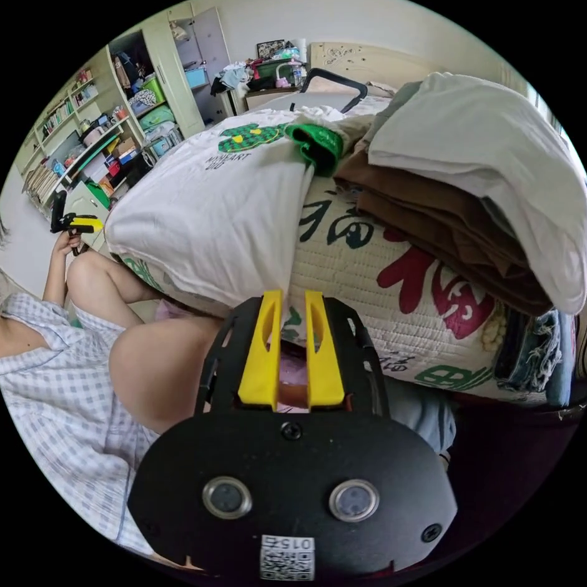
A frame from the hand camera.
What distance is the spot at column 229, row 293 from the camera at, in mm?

Roughly 243 millimetres.

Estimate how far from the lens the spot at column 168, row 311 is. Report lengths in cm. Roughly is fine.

I'd say 50 centimetres.

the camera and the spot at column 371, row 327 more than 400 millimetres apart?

no

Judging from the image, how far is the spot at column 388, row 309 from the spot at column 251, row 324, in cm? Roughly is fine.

Around 15 centimetres, point to point.

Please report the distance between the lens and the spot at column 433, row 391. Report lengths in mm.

335 millimetres or so.

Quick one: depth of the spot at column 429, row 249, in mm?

The camera is 163 millimetres from the spot at column 429, row 249.

